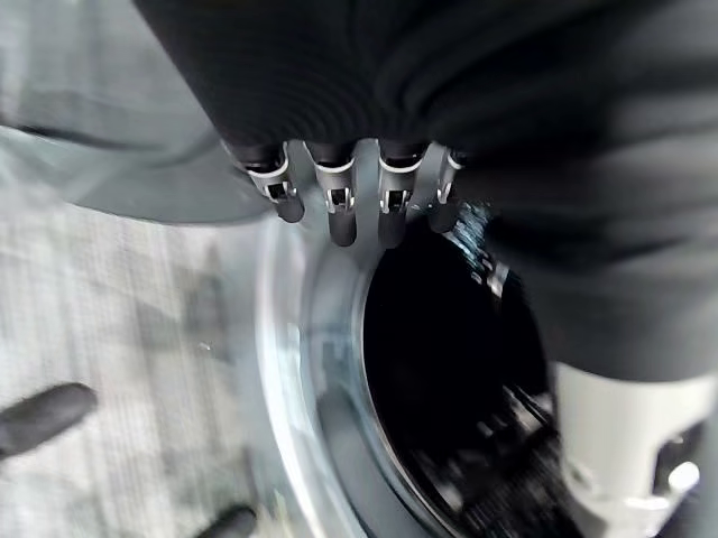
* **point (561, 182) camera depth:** 6.1 centimeters
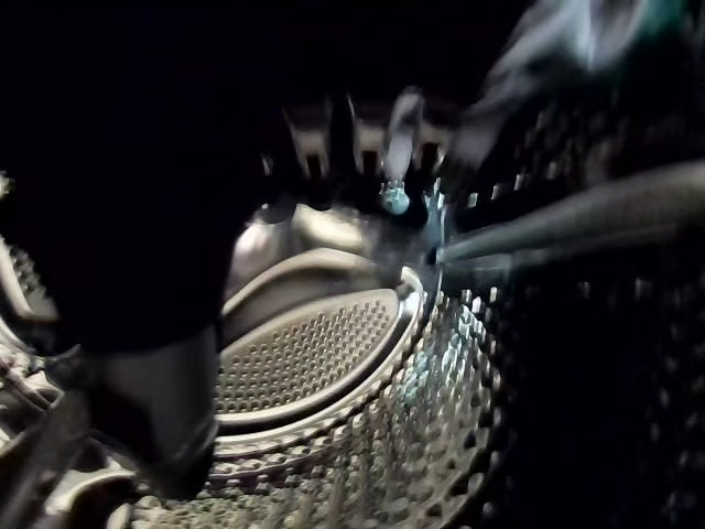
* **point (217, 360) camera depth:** 7.2 centimeters
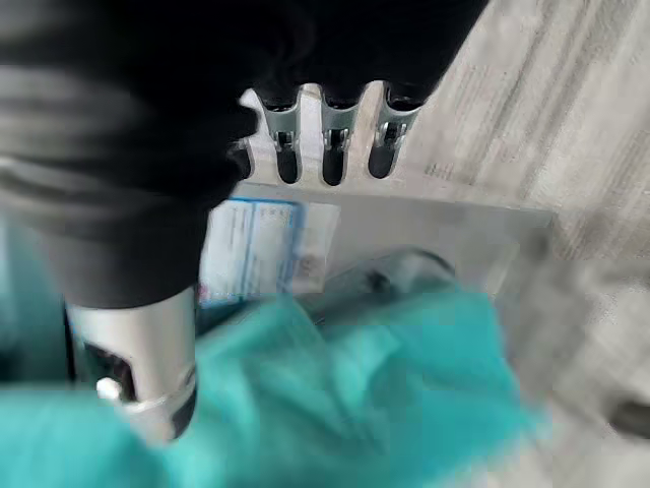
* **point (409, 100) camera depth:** 10.4 centimeters
